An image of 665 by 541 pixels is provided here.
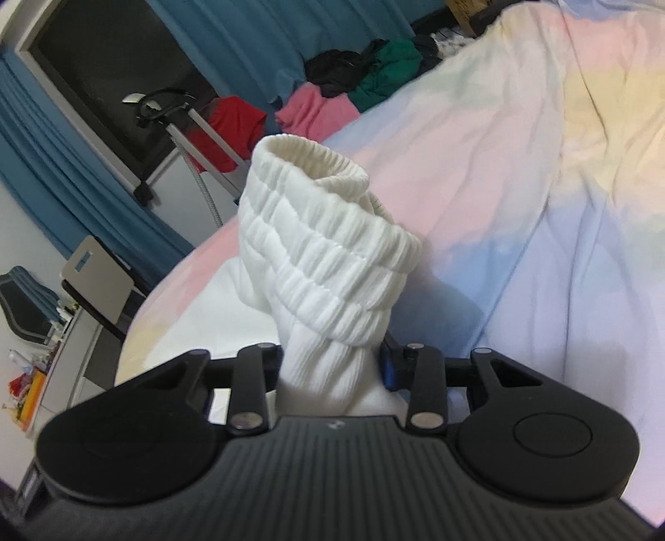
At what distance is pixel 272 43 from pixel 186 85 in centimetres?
54.7

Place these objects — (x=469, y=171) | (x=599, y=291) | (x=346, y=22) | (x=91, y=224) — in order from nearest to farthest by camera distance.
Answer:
(x=599, y=291) < (x=469, y=171) < (x=346, y=22) < (x=91, y=224)

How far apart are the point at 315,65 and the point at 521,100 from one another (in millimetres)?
1180

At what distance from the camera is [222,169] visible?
1260 mm

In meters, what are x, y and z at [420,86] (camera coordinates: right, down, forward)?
(0.148, -0.314, 0.478)

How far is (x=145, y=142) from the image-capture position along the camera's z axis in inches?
59.24

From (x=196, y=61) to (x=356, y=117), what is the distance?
88.7 centimetres

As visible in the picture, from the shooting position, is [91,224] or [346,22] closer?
[346,22]

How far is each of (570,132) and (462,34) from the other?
1.146 m

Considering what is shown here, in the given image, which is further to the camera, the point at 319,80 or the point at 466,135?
the point at 319,80

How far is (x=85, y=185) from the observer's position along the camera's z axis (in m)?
1.393

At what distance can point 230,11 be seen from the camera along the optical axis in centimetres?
103.6

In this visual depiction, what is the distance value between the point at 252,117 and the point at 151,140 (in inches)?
34.00

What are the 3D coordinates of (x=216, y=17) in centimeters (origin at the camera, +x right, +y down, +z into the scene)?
(-57.6, -115.2, 103.2)

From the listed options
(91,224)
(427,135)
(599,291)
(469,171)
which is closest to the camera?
(599,291)

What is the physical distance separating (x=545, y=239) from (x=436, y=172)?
0.162m

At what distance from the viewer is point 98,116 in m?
1.338

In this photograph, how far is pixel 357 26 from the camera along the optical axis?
1148 mm

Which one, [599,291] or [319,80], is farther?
[319,80]

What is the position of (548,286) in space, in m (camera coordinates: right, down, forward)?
(0.145, 0.017, 0.177)

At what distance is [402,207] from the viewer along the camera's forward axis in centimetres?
32.5

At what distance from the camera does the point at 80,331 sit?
44.60 inches

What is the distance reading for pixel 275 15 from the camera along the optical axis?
1092 millimetres
